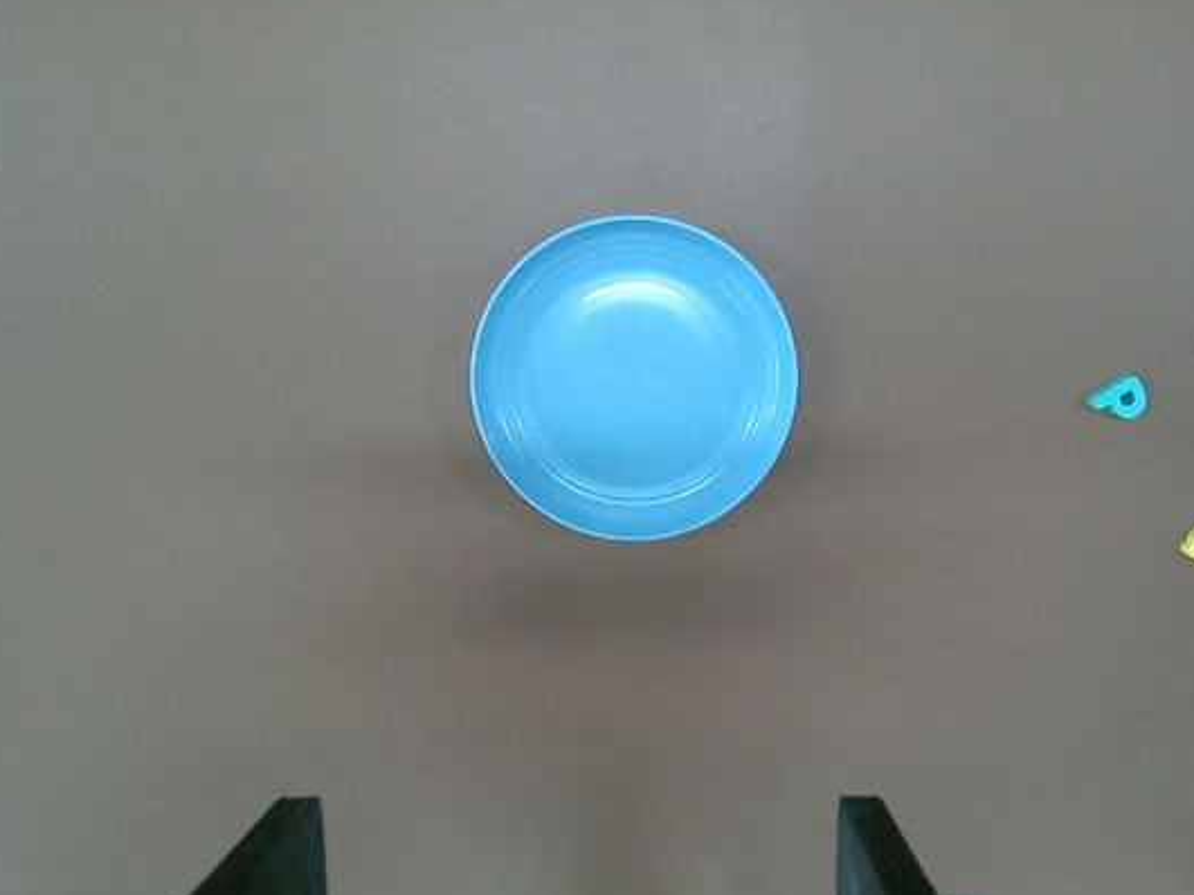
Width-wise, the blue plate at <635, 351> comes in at 19.7 centimeters.
